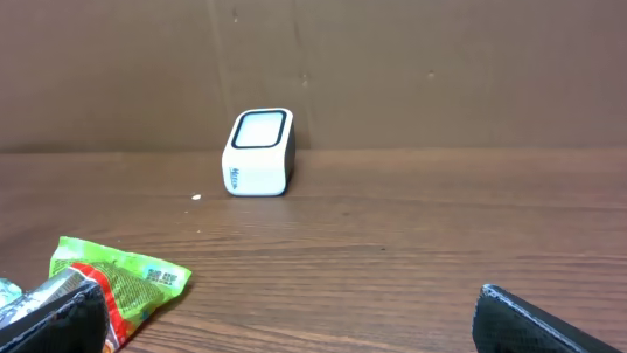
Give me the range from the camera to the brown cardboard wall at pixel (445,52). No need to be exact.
Estimated at 55 cm.

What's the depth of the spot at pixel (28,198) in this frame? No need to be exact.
Roughly 60 cm.

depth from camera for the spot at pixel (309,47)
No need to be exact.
59 cm or so.

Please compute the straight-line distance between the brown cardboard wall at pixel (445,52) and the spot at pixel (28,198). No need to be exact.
It comes to 70 cm.

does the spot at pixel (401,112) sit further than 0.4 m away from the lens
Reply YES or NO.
YES.

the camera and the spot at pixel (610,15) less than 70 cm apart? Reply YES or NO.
YES.

